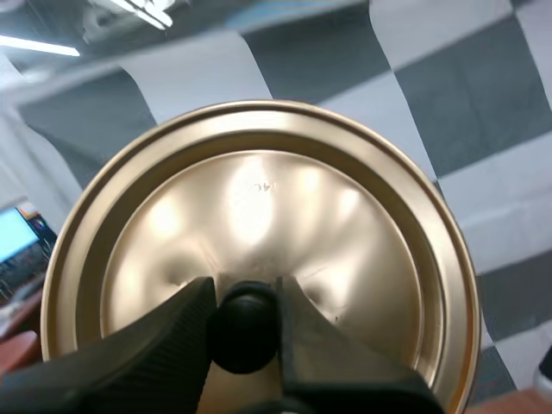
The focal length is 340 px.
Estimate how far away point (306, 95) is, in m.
0.446
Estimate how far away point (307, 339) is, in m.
0.070
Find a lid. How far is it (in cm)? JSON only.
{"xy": [261, 190], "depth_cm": 14.3}
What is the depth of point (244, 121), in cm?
14.0
